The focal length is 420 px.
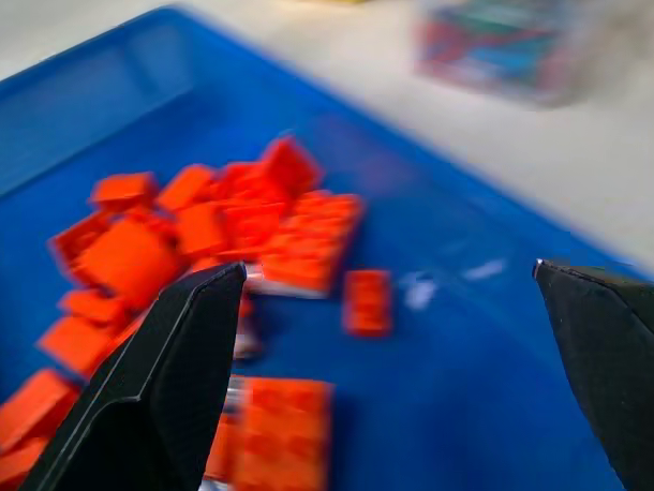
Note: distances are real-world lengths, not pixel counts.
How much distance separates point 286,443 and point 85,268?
12.4cm

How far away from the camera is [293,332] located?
0.189m

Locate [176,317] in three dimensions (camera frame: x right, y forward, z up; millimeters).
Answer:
(-25, 69, -12)

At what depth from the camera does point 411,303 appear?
7.48 inches

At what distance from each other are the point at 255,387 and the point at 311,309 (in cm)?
4.8

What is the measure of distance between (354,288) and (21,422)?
5.74 inches

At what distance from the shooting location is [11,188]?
0.274 meters

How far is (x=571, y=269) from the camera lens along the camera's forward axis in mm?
88

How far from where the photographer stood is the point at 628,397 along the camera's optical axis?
68 millimetres

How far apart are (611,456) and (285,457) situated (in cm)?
10.3

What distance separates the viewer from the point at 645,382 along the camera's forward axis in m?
0.065

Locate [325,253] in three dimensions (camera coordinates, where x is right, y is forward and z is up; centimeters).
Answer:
(-0.1, 19.7, -0.4)

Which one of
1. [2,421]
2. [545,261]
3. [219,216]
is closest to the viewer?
[545,261]

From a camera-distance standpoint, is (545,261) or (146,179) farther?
(146,179)

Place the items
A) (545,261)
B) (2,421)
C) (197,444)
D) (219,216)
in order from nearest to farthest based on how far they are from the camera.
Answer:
(197,444) → (545,261) → (2,421) → (219,216)

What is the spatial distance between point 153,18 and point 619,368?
1.047 ft

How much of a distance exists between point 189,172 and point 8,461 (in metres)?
0.160

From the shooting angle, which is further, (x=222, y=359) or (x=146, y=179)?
(x=146, y=179)

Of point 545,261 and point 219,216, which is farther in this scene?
point 219,216

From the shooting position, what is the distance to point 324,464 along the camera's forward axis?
0.507ft

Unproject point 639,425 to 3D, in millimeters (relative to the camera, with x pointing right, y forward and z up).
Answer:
(49, 66, -28)

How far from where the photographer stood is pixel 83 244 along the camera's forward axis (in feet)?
0.725

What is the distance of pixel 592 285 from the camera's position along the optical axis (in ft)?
0.260
